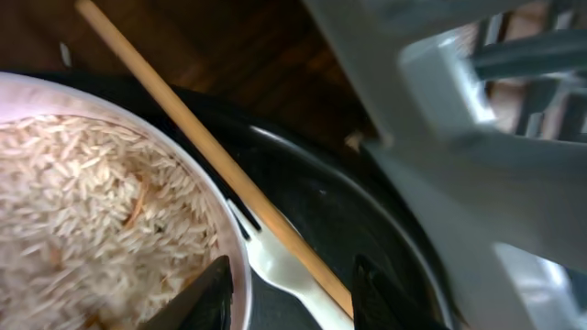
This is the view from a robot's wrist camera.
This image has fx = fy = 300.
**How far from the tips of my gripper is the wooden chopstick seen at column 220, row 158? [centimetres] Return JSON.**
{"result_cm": 4.8}

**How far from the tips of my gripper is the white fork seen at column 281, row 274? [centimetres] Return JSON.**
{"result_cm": 4.9}

